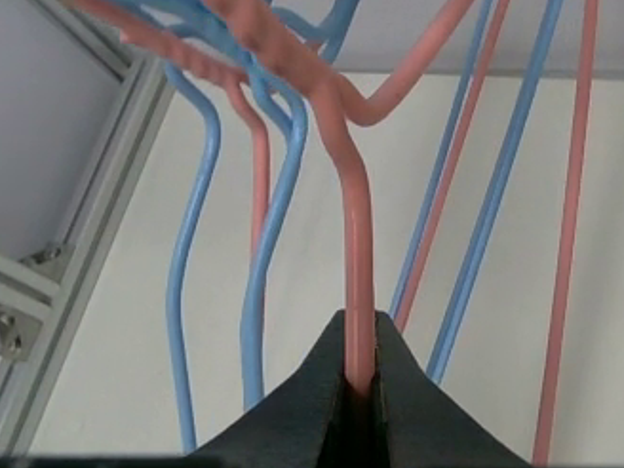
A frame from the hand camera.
Prompt: which one is more distant pixel (293, 217) or pixel (156, 124)
Response: Farther: pixel (156, 124)

Prompt: Give me the depth of pixel (10, 134). Use metres.
Response: Maybe 0.783 m.

Prompt: 0.3 m: is pixel (478, 214) farther than that from the camera?
Response: Yes.

Prompt: Work out whether pixel (101, 126) or pixel (271, 44) is the more distant one.
Response: Pixel (101, 126) is deeper.

Prompt: Pixel (293, 217) from pixel (156, 124), distance? Use metres.
Response: ~0.230 m

Prompt: Give me the range from the camera to pixel (223, 233). Use metres.
Response: That's 0.716 m.

